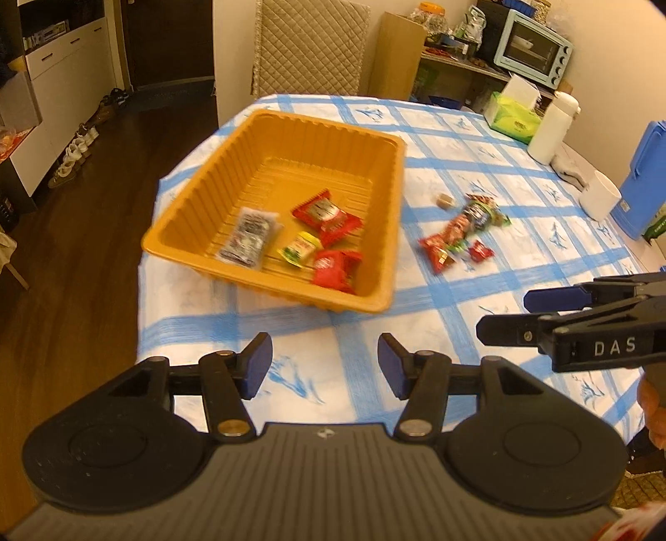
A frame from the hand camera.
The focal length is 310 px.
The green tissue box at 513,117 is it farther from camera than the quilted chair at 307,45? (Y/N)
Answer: N
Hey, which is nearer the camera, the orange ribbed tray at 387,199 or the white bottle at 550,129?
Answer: The orange ribbed tray
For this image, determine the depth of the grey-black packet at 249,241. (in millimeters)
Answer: 296 mm
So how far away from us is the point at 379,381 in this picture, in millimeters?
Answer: 250 mm
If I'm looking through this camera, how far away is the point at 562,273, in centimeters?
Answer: 35.8 cm
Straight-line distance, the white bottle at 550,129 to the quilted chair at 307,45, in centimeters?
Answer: 88.5 cm
